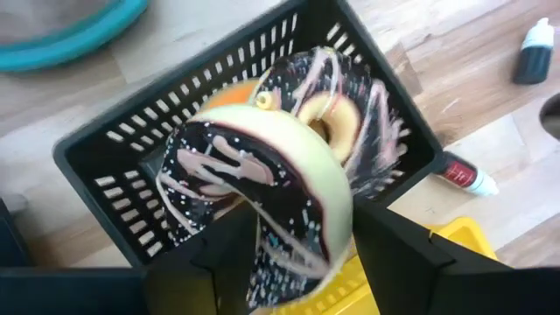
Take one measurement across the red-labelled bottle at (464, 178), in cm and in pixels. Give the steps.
Actual size ≈ 1.9 cm
Edge pixels: (460, 188), (473, 164)
Apparent size = sqrt((473 - 460)^2 + (188 - 164)^2) = 27 px
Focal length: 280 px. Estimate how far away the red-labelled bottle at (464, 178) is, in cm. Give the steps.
Depth = focal length * actual size / apparent size = 280 * 1.9 / 27 = 19.7 cm
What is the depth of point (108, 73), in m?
0.180
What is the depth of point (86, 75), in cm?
17.8
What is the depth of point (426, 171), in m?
0.150
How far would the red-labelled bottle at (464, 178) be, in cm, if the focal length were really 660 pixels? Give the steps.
Depth = focal length * actual size / apparent size = 660 * 1.9 / 27 = 46.4 cm
